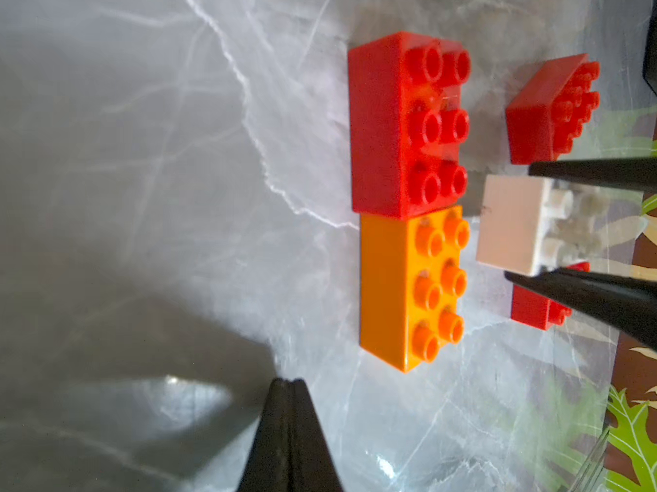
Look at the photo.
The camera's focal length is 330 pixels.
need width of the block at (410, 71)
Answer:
0.04 m
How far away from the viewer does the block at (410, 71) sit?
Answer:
0.09 m
